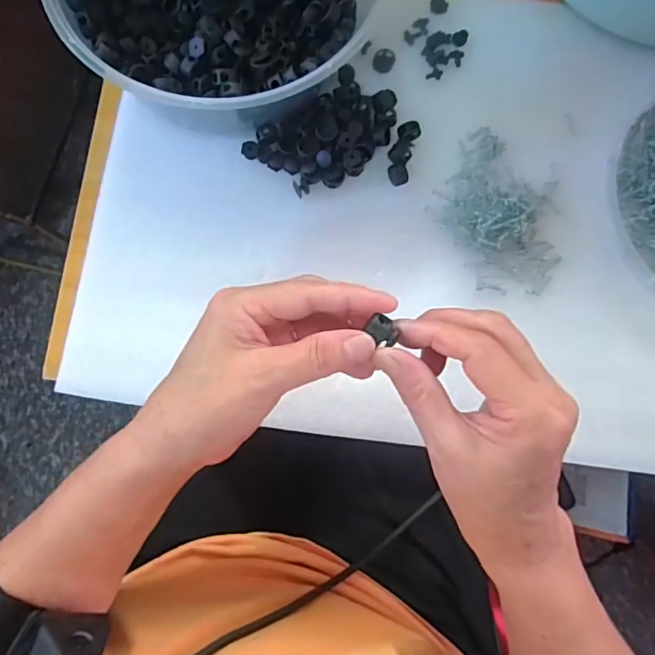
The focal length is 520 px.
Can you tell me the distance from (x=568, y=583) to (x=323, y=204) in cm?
28.7

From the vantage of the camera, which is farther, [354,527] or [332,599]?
[354,527]

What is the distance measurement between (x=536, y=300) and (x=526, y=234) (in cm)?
5.3

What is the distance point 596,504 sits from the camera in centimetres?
73.3

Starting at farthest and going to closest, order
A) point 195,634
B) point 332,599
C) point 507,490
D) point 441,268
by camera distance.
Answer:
1. point 441,268
2. point 332,599
3. point 195,634
4. point 507,490

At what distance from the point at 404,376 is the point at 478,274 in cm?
18.5

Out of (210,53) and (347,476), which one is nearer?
(210,53)

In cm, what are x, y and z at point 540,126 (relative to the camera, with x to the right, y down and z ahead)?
(17.9, -17.3, 44.6)

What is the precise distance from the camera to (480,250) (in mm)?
421

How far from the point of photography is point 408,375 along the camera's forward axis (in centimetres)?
26.9

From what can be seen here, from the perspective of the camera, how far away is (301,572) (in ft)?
1.258

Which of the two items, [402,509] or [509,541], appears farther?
[402,509]

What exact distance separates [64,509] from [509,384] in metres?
0.231

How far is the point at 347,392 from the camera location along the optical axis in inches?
15.92

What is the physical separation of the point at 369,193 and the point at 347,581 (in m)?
0.287

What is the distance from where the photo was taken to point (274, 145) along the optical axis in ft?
1.330

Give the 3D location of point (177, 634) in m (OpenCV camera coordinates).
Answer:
(-0.094, 0.186, 0.333)

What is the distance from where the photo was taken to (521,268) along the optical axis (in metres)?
0.426

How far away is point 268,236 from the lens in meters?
0.406

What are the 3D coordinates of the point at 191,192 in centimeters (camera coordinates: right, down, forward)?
(-11.0, -11.0, 40.0)

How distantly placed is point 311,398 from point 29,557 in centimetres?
20.6

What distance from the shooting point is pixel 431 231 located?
421 millimetres

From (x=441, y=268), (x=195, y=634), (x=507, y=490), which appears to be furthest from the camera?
(x=441, y=268)
